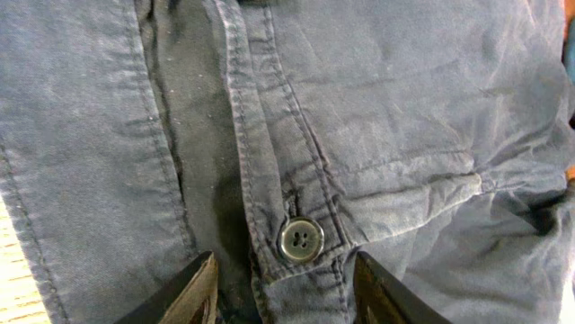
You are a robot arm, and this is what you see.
In this image, the depth of the point at (202, 246) is roughly 3.9 inches.
The small grey button near (301, 240) sits 4.3 inches from the camera.
As the crow flies, the small grey button near (301, 240) to the point at (94, 60) is 3.5 inches.
The distance separating the point at (328, 268) and the point at (387, 98) is roughly 3.6 inches.
